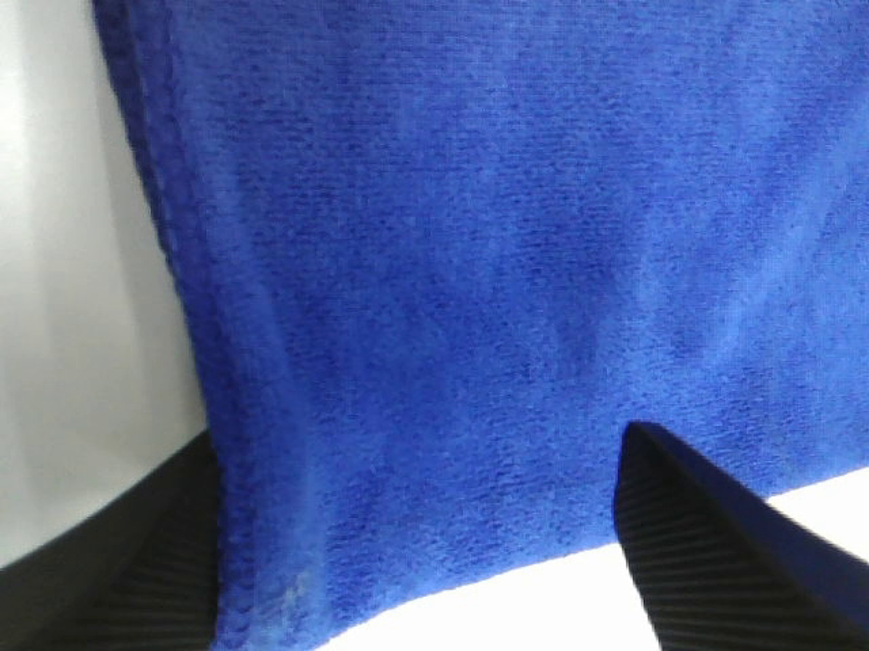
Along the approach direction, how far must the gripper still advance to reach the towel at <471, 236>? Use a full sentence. The forward distance from the fingertips along the tool axis to the towel at <471, 236> is 22 millimeters.
